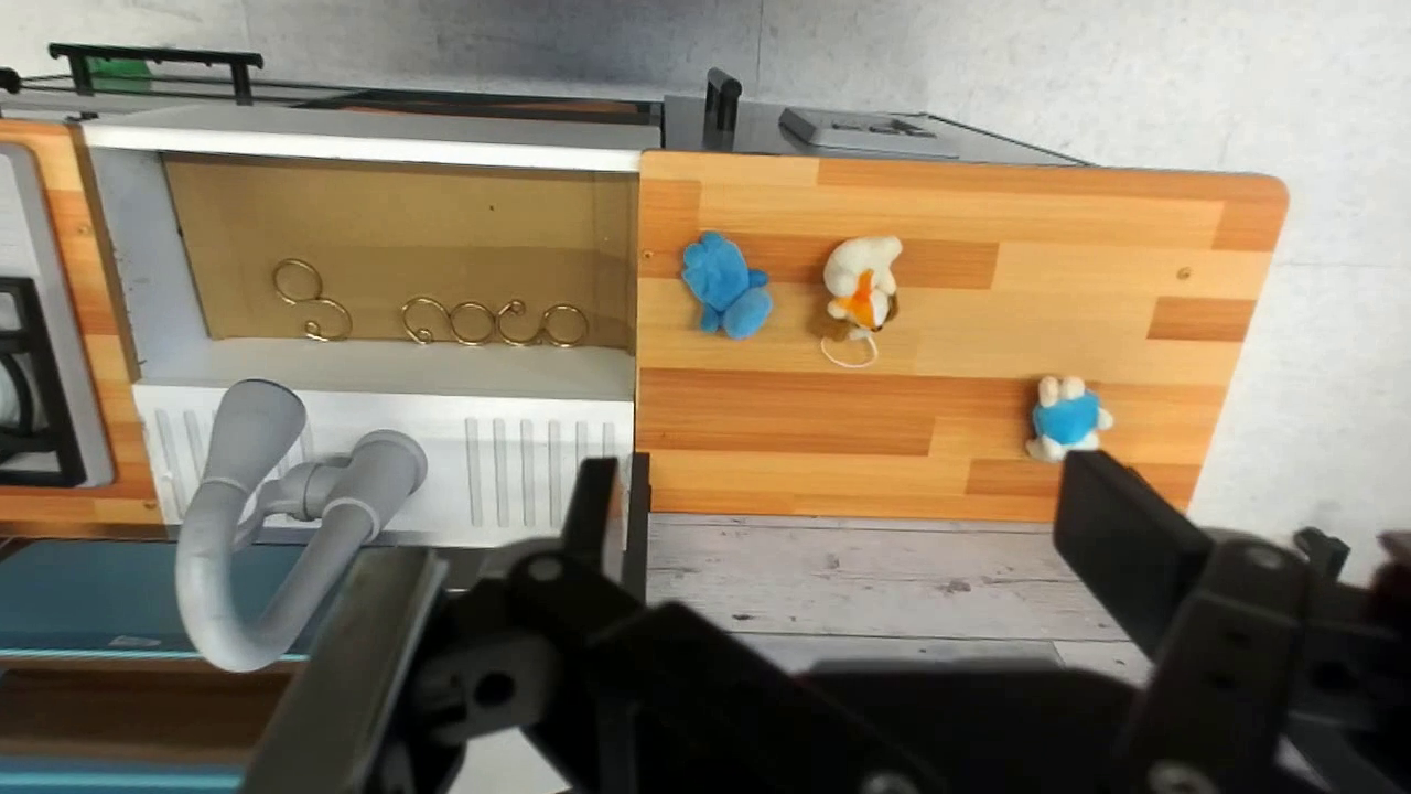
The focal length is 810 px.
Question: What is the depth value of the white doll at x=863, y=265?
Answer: 506 mm, roughly.

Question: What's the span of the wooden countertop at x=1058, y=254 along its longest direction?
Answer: It comes to about 416 mm.

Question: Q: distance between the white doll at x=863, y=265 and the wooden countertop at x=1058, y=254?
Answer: They're about 131 mm apart.

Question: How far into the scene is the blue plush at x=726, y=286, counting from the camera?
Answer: 494 mm from the camera.

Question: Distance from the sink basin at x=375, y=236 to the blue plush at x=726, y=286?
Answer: Close to 272 mm.

